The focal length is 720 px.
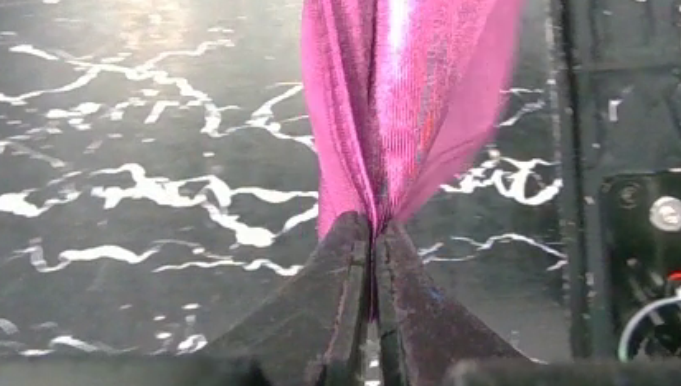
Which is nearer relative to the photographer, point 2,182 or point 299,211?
point 299,211

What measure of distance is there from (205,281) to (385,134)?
329 mm

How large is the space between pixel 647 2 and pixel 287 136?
219 millimetres

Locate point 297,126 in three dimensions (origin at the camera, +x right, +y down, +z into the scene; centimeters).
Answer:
(-2.5, -4.0, 42.7)

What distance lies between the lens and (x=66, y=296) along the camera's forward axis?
0.48 metres

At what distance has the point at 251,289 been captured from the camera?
0.45 meters

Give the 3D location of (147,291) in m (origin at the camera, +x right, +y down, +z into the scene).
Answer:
(-0.122, 0.062, 0.466)

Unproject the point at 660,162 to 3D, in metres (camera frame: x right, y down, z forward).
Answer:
(0.181, -0.017, 0.392)

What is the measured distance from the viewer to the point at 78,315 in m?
0.48

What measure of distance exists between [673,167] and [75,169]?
14.25 inches

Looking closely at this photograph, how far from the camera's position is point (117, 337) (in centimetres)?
47.7

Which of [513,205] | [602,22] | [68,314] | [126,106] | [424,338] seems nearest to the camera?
[424,338]

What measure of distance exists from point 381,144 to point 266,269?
310 mm

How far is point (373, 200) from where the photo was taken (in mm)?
145

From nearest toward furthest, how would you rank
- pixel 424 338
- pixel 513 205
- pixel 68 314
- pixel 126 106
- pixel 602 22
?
pixel 424 338 → pixel 602 22 → pixel 513 205 → pixel 126 106 → pixel 68 314

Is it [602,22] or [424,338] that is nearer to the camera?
[424,338]

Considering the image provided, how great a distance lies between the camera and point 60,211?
1.533 ft

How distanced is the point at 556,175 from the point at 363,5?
11.14 inches

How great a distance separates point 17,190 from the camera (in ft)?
1.54

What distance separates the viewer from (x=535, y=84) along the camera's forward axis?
39.6 cm

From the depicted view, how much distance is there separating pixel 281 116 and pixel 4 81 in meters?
0.18

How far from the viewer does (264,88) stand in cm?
42.6

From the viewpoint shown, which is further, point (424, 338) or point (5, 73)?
point (5, 73)
